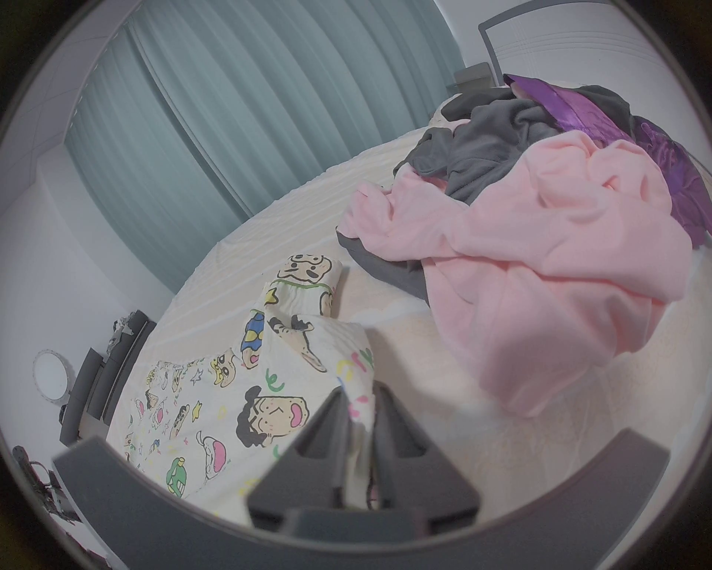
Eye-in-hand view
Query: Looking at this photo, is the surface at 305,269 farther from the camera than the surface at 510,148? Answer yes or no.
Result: yes
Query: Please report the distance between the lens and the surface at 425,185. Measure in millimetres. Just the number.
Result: 126
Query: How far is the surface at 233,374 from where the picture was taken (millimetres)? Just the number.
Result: 135
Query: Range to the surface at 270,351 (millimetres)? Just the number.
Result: 117
